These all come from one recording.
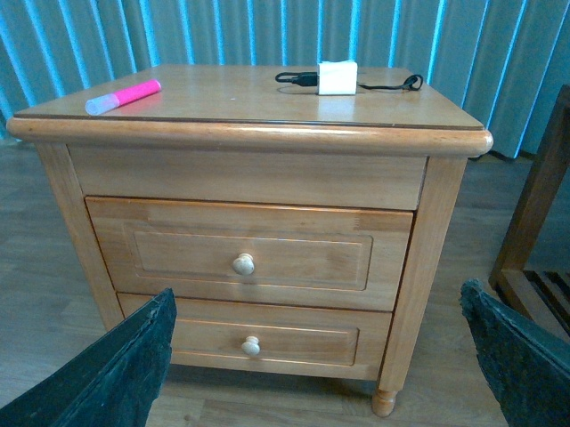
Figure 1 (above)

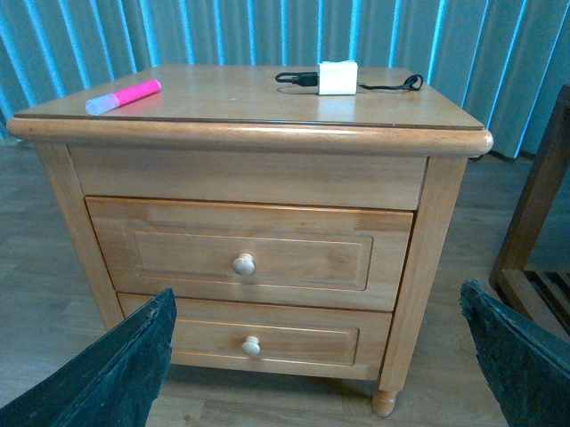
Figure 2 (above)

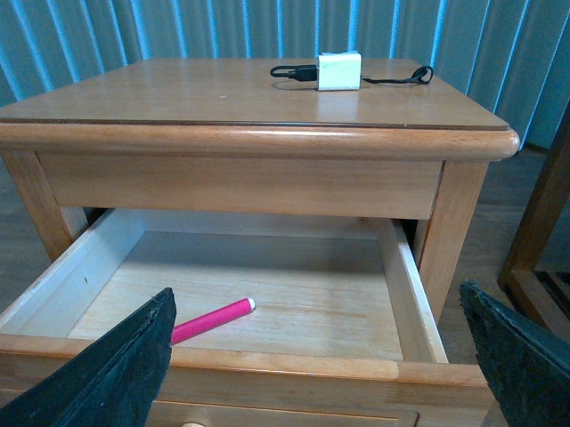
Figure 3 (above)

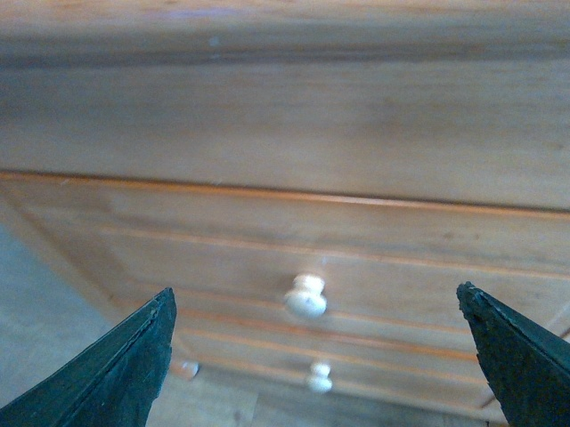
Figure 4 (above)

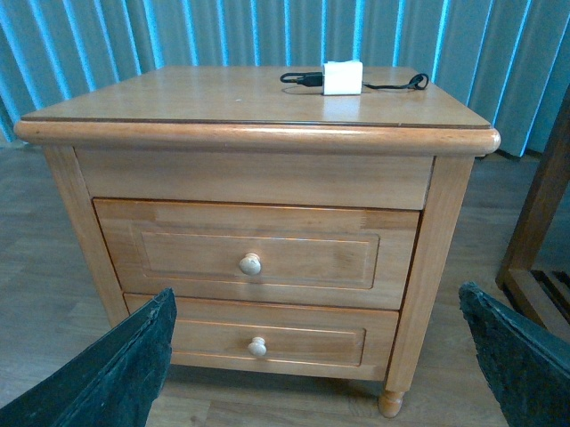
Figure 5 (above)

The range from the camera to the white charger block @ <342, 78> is 16.8 inches.
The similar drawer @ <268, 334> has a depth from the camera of 19.7 inches.
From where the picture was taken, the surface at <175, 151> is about 14.3 inches away.
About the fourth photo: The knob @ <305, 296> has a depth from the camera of 8.0 inches.
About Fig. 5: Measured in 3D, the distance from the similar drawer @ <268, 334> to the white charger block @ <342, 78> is 13.9 inches.
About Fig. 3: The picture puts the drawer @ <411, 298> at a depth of 12.4 inches.
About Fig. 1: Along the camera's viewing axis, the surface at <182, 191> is 15.3 inches out.
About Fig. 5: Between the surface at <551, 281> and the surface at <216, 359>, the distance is 31.6 inches.
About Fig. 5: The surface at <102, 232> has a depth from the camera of 17.3 inches.
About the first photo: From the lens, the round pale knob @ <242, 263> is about 16.5 inches away.
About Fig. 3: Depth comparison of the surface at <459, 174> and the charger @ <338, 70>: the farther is the charger @ <338, 70>.
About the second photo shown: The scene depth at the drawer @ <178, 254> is 17.3 inches.
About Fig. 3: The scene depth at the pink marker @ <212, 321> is 14.4 inches.
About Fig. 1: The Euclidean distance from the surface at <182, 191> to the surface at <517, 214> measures 31.2 inches.
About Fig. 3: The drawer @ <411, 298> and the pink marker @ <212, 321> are 7.8 inches apart.
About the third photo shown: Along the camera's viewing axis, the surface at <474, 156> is 11.2 inches out.
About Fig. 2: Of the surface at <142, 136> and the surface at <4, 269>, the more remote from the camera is the surface at <4, 269>.
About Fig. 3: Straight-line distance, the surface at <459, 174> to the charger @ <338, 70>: 6.8 inches.
